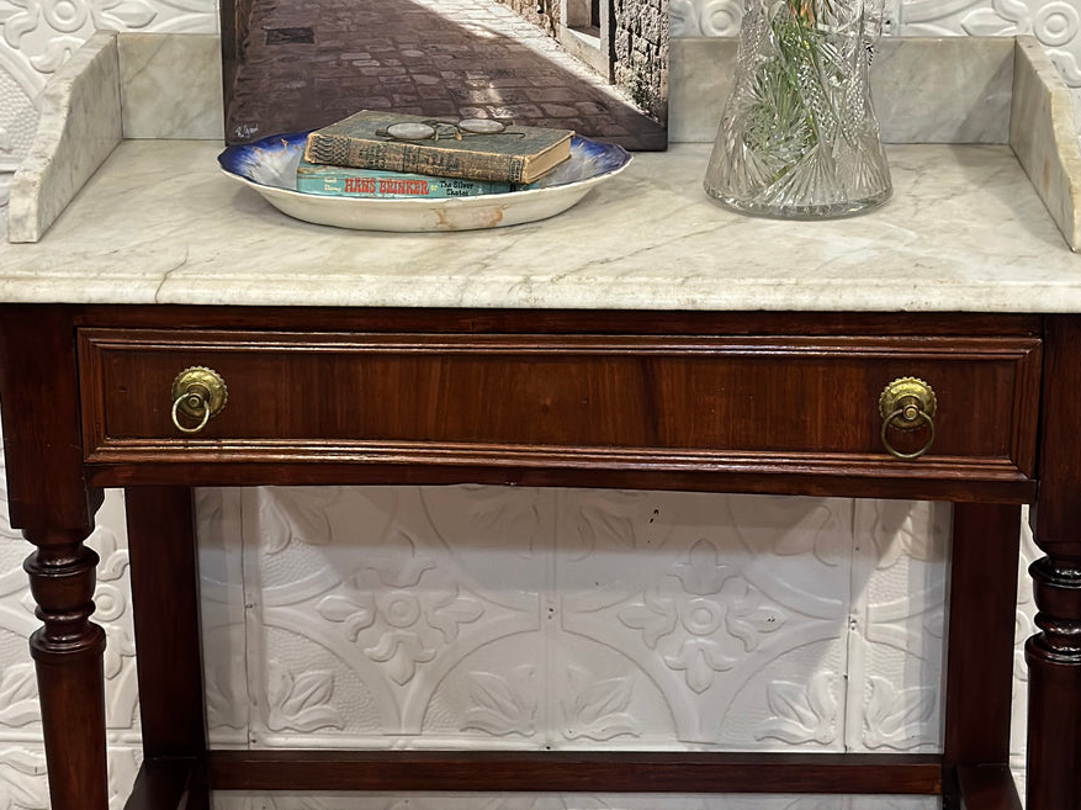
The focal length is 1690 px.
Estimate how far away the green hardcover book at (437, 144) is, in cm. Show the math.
Opposite edges: (310, 134), (564, 159)
Actual span ~ 25.4 cm
Apparent span = sqrt((564 - 310)**2 + (159 - 134)**2) = 255 px
Depth = focal length * actual span / apparent span = 1690 * 25.4 / 255 = 168.3 cm
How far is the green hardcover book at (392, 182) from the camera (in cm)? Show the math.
Opposite edges: (296, 171), (507, 194)
Actual span ~ 20.6 cm
Apparent span = sqrt((507 - 296)**2 + (194 - 171)**2) = 212 px
Depth = focal length * actual span / apparent span = 1690 * 20.6 / 212 = 164.2 cm
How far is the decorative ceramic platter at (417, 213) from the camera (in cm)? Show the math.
Opposite edges: (217, 162), (622, 170)
Actual span ~ 39.1 cm
Apparent span = sqrt((622 - 217)**2 + (170 - 162)**2) = 405 px
Depth = focal length * actual span / apparent span = 1690 * 39.1 / 405 = 163.2 cm
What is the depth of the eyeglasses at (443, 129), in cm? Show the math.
Opposite edges: (378, 128), (509, 131)
Actual span ~ 13.5 cm
Apparent span = sqrt((509 - 378)**2 + (131 - 128)**2) = 131 px
Depth = focal length * actual span / apparent span = 1690 * 13.5 / 131 = 174.2 cm
